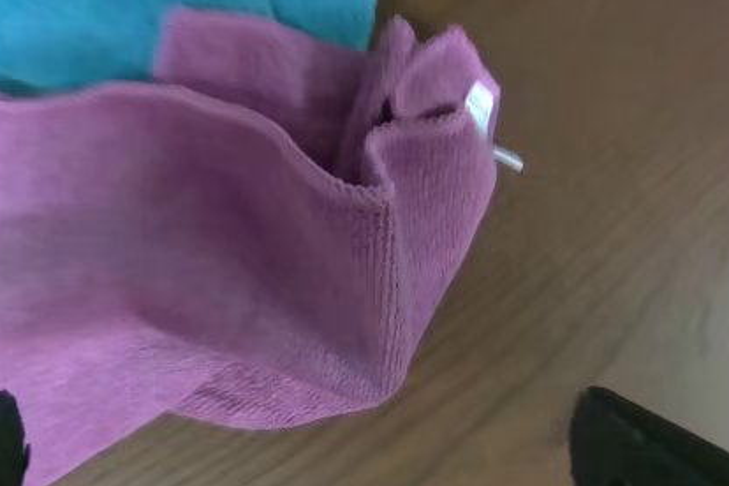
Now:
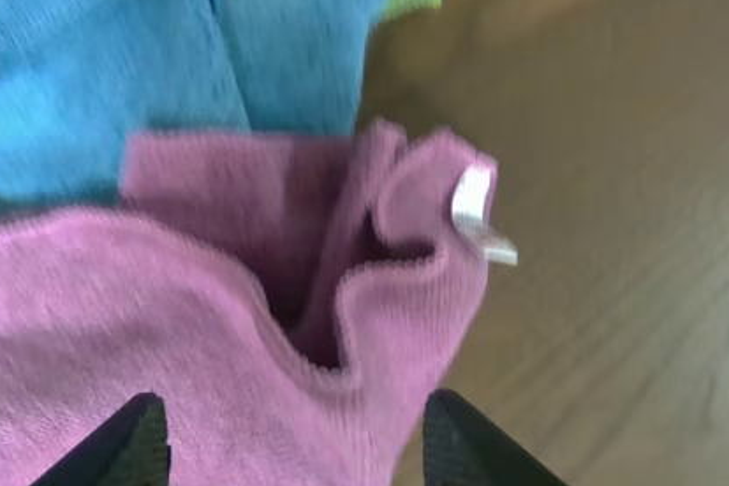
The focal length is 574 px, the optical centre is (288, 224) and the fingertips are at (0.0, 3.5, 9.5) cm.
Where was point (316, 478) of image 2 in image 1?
[335, 351]
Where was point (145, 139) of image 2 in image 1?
[181, 16]
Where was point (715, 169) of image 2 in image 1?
[698, 110]
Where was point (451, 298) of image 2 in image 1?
[468, 168]
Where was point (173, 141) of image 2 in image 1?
[207, 19]
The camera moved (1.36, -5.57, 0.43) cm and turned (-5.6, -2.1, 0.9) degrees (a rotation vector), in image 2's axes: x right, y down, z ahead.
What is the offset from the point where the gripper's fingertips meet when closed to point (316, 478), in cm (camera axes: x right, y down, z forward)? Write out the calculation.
Match in image 1: (335, 351)
Lens distortion: small
Corrected for the turn = (335, 351) rotated by (5.6, 2.1, -0.9) degrees = (357, 293)
Parallax in y = 293 - 478 = -185 px
Pixels from centre = 293 - 224 = 69 px
Depth = (focal length * move down - pixels from centre * move ahead) / parallax = (574 * (-5.57) - 69 * 0.43) / (-185) = (-3197.18 - 29.67) / (-185) = -3226.85 / (-185) = 17.4 cm
Right of the camera = (x - centre x) * depth / focal length = (316 - 288) * 17.4 / 574 = 0.8 cm
Down from the camera = (y - centre y) * depth / focal length = (478 - 224) * 17.4 / 574 = 7.7 cm
Offset = (right, down, depth) - fingertips = (0.8, 7.7, 17.4) - (0.0, 3.5, 9.5) = (0.8, 4.2, 7.9) cm
Between the fingers? no
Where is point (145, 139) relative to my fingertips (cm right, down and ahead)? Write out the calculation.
Match in image 1: (181, 16)
Lens distortion: small
Corrected for the turn = (181, 16) rotated by (5.6, 2.1, -0.9) degrees = (195, -47)
Parallax in y = -47 - 139 = -186 px
Pixels from centre = -47 - 224 = -271 px
Depth = (focal length * move down - pixels from centre * move ahead) / parallax = (574 * (-5.57) - (-271) * 0.43) / (-186) = (-3197.18 - (-116.53)) / (-186) = -3080.65 / (-186) = 16.6 cm
Right of the camera = (x - centre x) * depth / focal length = (145 - 288) * 16.6 / 574 = -4.1 cm
Down from the camera = (y - centre y) * depth / focal length = (139 - 224) * 16.6 / 574 = -2.5 cm
Offset = (right, down, depth) - fingertips = (-4.1, -2.5, 16.6) - (0.0, 3.5, 9.5) = (-4.1, -6.0, 7.1) cm
Between the fingers? no
